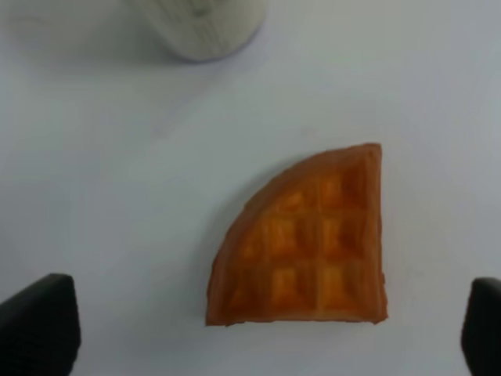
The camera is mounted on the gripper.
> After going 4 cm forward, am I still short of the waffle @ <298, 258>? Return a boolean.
true
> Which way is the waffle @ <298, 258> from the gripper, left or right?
right
